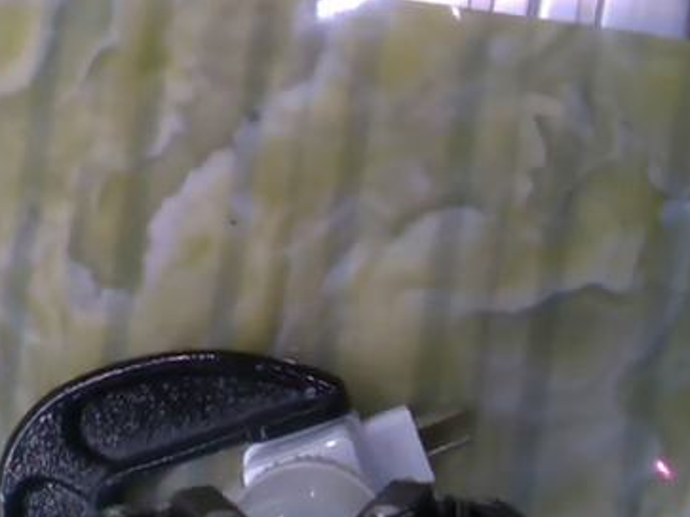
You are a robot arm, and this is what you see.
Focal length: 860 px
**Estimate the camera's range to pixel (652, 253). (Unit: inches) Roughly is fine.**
13

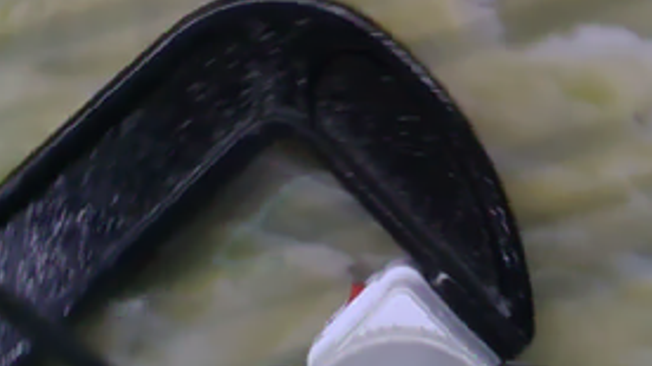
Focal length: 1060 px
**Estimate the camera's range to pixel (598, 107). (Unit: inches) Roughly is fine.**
12

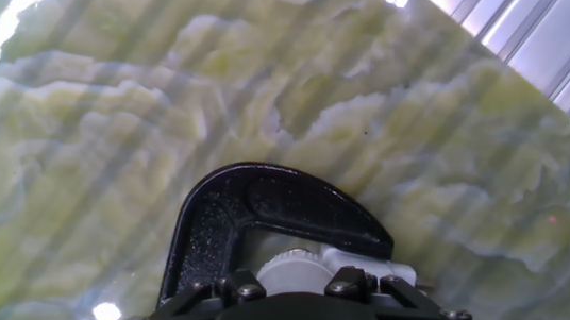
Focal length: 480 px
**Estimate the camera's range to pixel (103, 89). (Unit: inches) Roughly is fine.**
12

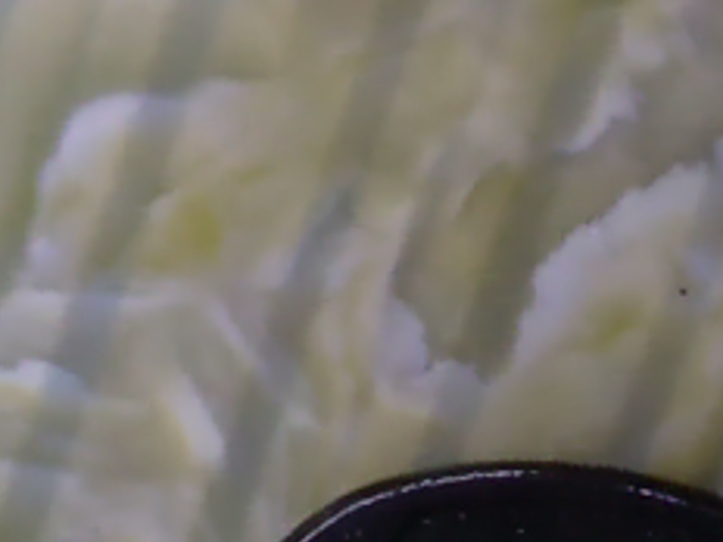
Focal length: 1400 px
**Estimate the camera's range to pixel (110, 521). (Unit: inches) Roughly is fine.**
12

